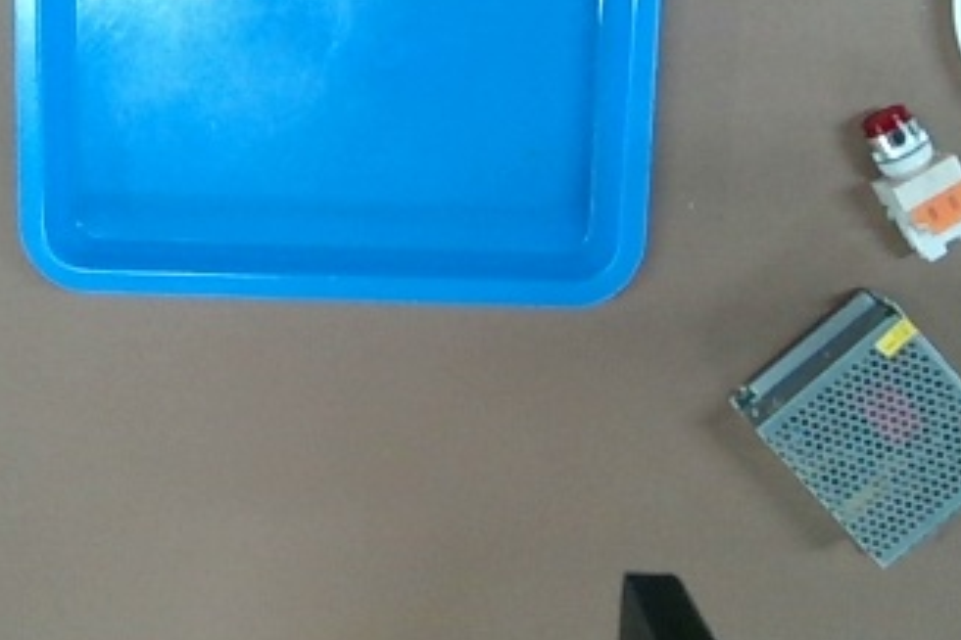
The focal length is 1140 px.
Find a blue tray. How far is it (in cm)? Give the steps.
Location: (336, 30)
Endpoints: (16, 33), (657, 51)
Size in the image = sqrt((657 - 16)^2 + (51 - 33)^2) = 641 px
Physical size: about 33.1 cm
Depth = focal length * physical size / size in the image = 1140 * 33.1 / 641 = 58.9 cm
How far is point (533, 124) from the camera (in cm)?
62.0
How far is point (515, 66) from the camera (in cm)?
61.5
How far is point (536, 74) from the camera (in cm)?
61.6
